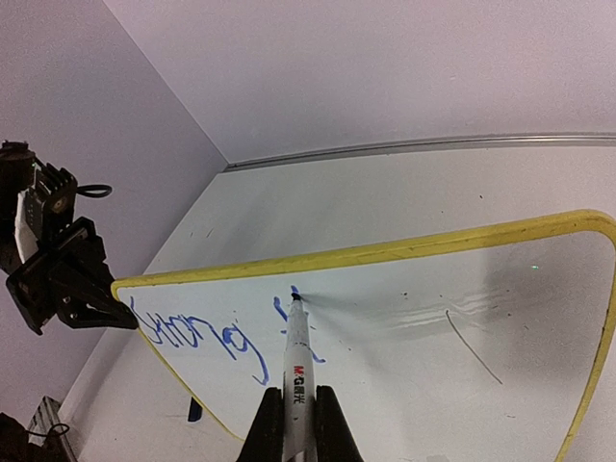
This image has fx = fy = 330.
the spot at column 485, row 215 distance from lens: 35.9 centimeters
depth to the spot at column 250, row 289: 15.5 centimeters
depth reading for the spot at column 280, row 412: 7.9 centimeters
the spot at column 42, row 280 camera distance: 20.3 centimeters
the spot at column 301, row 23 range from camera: 46.1 centimeters
